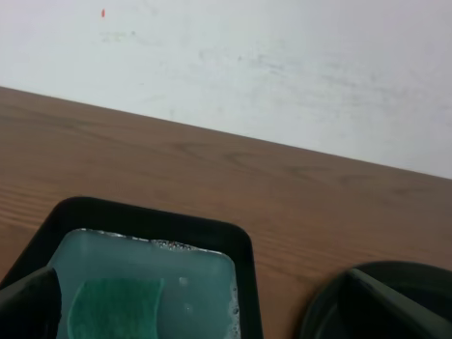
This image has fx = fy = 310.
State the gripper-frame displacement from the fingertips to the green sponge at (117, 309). 0.060 m left, 0.117 m down, 0.090 m forward
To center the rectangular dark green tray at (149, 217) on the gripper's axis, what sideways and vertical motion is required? 0.051 m left, 0.106 m down
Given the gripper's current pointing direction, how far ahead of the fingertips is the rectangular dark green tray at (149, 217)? 0.193 m
